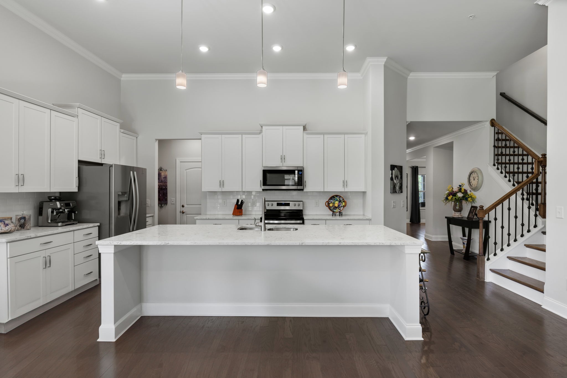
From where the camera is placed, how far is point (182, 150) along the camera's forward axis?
648 cm

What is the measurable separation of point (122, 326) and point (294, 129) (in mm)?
3664

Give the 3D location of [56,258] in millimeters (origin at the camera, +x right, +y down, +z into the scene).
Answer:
(-2495, 760, 3170)

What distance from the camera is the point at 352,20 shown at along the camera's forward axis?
3.66 meters

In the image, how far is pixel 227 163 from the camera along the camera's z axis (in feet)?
16.5

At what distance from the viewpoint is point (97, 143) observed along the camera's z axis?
4141 mm

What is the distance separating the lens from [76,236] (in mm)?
3479

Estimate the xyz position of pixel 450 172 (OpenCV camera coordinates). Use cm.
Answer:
(435, -43, 754)

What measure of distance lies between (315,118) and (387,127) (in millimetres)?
1283

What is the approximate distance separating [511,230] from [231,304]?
15.8 feet

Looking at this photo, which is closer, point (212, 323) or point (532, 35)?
point (212, 323)

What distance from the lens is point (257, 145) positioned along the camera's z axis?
5.01 metres

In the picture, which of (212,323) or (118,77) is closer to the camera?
(212,323)

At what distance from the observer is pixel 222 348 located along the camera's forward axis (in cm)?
234

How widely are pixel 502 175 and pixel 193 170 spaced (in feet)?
19.9

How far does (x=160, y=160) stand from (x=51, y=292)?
377 centimetres

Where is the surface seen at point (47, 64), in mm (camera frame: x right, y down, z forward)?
(-3077, -1619, 3758)

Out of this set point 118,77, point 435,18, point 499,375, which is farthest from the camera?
point 118,77

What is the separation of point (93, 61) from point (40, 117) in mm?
1853

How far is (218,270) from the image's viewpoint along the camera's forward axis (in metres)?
2.89

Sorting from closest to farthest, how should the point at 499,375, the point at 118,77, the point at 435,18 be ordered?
1. the point at 499,375
2. the point at 435,18
3. the point at 118,77

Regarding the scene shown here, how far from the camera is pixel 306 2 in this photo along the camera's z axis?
3.31 metres

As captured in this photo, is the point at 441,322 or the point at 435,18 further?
the point at 435,18
